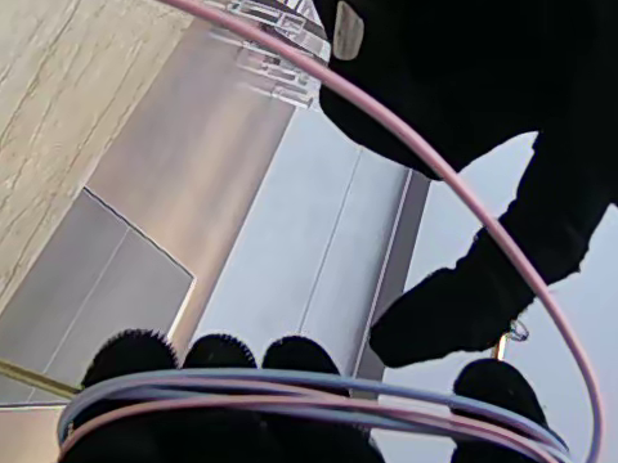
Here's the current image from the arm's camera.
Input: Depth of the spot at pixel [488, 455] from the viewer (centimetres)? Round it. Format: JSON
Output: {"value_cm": 11}
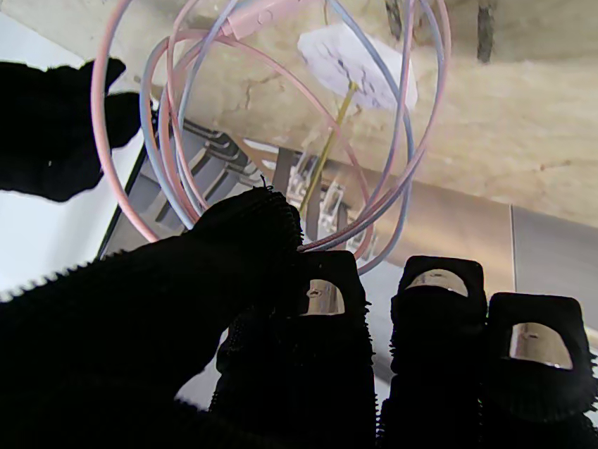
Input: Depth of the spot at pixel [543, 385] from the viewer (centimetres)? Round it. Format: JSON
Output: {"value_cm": 7}
